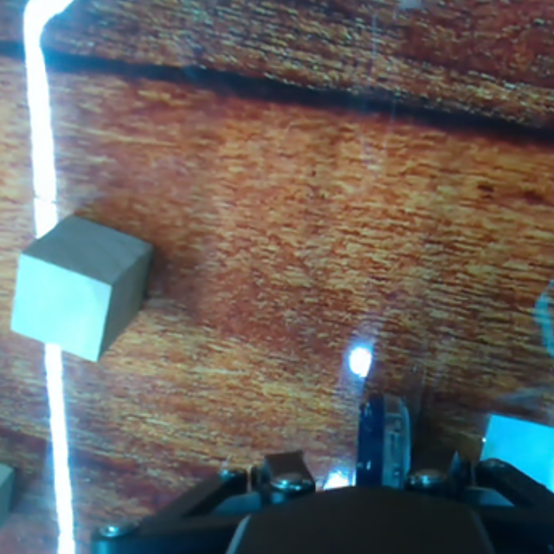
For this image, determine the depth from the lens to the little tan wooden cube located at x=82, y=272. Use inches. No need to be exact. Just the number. 9
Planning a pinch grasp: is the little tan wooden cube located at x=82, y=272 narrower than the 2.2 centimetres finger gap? No.
